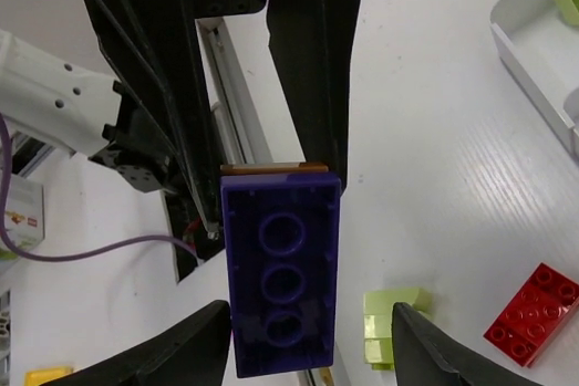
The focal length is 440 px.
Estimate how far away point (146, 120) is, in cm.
41.3
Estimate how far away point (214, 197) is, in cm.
12.7
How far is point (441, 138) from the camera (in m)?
0.39
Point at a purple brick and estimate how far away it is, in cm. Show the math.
Location: (280, 218)
Endpoints: (228, 277), (336, 272)
Apparent size = √((336 - 228)² + (277 - 272)²) = 108 px
Physical size ≈ 3.1 cm
Depth = focal length × physical size / apparent size = 440 × 3.1 / 108 = 12.6 cm
